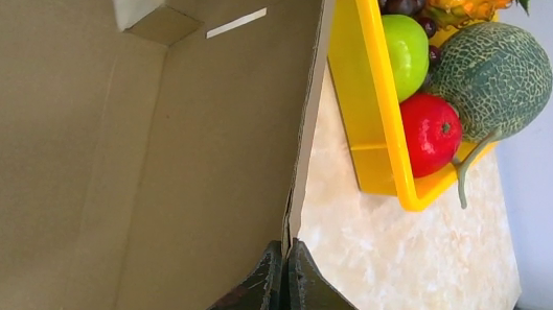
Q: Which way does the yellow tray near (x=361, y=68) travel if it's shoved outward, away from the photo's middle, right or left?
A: right
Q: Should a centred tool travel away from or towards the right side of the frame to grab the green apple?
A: towards
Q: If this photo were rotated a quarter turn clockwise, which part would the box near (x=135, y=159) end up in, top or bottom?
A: top
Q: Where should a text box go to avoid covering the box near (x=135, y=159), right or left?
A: right
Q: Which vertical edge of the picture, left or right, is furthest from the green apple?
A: left
